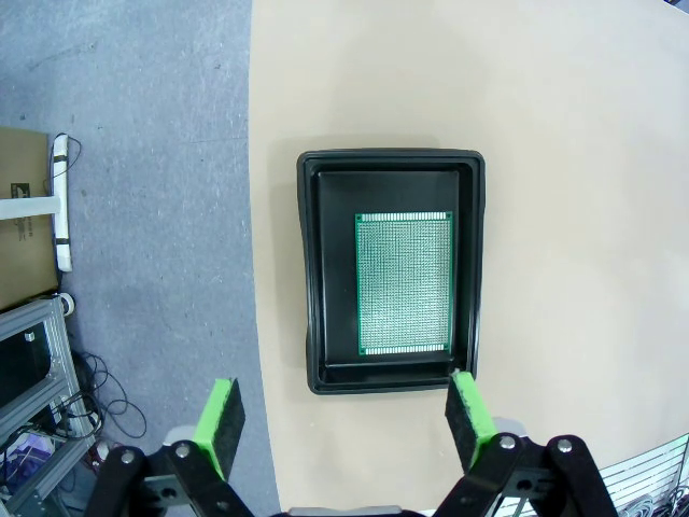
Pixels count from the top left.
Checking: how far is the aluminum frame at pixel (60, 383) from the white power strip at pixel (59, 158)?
80.8 centimetres
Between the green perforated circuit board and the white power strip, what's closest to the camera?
The green perforated circuit board
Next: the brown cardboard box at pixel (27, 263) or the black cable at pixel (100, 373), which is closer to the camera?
The brown cardboard box
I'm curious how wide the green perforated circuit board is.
7.9 centimetres
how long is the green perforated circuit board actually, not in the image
11.9 centimetres
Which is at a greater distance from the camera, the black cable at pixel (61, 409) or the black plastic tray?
The black cable
